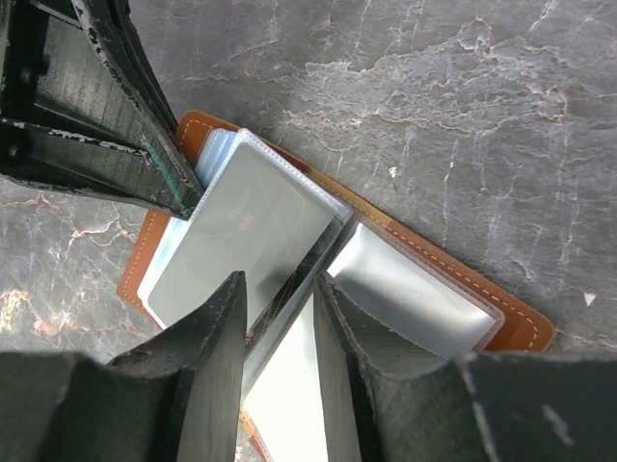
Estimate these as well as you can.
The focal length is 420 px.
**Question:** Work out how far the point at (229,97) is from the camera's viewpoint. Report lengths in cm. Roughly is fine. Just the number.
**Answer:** 19

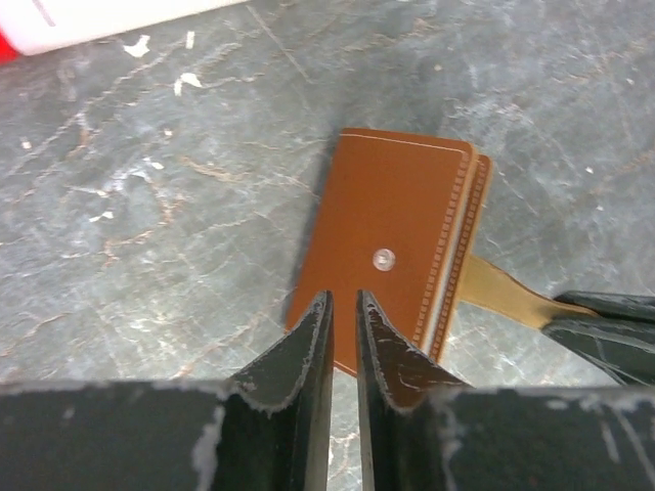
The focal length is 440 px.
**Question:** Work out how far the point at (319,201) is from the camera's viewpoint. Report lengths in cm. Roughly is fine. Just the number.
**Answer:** 22

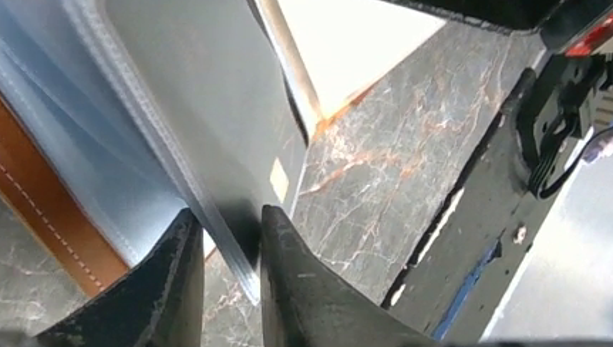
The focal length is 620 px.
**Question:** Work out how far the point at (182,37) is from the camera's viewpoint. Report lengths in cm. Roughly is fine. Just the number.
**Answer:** 12

